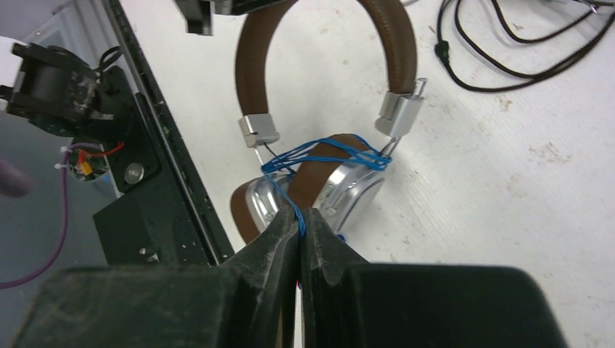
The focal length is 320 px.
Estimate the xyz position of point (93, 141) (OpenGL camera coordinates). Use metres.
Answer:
(-0.295, 0.045, -0.434)

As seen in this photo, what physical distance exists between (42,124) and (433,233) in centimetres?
44.0

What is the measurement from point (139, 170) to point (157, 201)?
0.174ft

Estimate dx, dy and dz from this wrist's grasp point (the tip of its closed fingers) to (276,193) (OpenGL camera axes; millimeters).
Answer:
(-20, 2, -105)

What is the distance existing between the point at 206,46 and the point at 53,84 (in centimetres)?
20.4

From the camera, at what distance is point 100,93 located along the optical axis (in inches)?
15.96

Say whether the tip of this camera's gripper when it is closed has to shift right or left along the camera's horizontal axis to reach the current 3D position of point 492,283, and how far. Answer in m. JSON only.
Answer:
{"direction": "right", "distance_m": 0.022}

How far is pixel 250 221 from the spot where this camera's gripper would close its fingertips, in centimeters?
11.7

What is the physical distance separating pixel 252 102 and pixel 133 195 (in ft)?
0.874

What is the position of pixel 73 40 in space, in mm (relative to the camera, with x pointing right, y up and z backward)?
(-397, 227, -533)

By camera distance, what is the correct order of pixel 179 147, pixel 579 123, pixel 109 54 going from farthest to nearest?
pixel 109 54, pixel 179 147, pixel 579 123

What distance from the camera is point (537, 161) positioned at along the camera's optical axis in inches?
12.67

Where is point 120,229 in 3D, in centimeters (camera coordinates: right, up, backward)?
(-25.0, -7.6, -42.1)

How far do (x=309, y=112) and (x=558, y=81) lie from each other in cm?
27.5

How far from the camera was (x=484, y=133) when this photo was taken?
34.1 centimetres

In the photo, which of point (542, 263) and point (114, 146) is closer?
point (542, 263)

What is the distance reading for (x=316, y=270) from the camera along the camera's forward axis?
76 millimetres

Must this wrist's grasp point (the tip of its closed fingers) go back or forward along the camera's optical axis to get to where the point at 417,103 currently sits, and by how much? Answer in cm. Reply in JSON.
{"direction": "forward", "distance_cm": 4.8}

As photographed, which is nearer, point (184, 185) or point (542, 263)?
point (542, 263)

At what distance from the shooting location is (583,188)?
12.09 inches

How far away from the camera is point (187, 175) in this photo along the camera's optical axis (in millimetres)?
423

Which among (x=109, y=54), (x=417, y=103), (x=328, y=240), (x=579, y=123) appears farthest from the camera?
(x=109, y=54)

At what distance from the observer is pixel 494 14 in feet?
1.207

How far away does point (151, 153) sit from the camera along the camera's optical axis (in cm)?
43.3

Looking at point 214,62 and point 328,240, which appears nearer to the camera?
point 328,240

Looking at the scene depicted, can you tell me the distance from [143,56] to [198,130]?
6.85 inches

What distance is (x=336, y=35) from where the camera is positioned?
412 mm
